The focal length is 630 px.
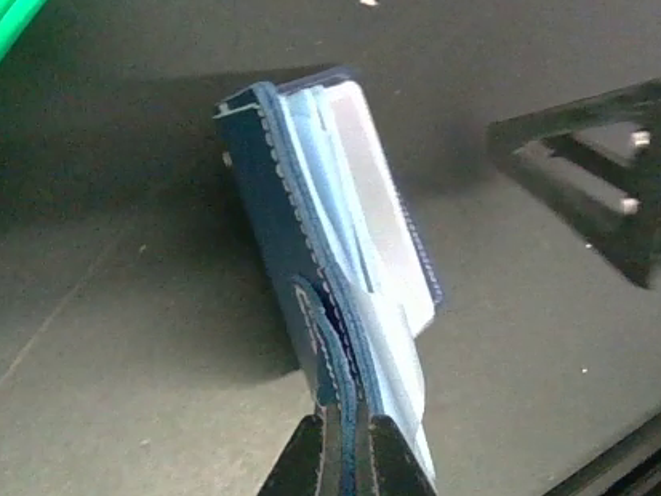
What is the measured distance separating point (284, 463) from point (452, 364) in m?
0.20

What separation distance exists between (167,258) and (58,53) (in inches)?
2.85

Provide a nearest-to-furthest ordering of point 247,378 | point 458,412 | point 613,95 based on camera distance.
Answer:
point 613,95 < point 247,378 < point 458,412

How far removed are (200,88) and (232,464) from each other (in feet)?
0.42

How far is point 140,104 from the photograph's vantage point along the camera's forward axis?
206 millimetres

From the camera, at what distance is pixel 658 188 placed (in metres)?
0.18

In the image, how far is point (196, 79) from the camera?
21.6 centimetres

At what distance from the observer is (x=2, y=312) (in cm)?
18.3

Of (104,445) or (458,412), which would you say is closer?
(104,445)

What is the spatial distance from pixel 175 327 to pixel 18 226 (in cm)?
5.6

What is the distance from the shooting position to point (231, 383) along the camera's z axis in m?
0.21

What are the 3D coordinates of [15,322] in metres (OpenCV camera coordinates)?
(-0.092, 0.022, 0.184)

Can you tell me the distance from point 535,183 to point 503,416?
10.7 centimetres

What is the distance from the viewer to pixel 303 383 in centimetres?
22.7

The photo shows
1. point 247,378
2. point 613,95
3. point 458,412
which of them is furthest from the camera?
point 458,412

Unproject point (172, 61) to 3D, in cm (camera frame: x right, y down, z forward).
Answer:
(-5.4, -6.4, 21.2)

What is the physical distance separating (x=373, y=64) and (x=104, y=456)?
17.4 centimetres

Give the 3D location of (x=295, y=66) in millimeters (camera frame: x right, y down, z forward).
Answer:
(-13, -69, 235)

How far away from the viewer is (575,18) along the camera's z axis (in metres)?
0.32

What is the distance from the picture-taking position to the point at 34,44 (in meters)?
0.19

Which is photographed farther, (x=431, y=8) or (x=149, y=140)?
(x=431, y=8)

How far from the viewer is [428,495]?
66 millimetres

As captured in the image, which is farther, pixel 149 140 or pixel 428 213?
pixel 428 213
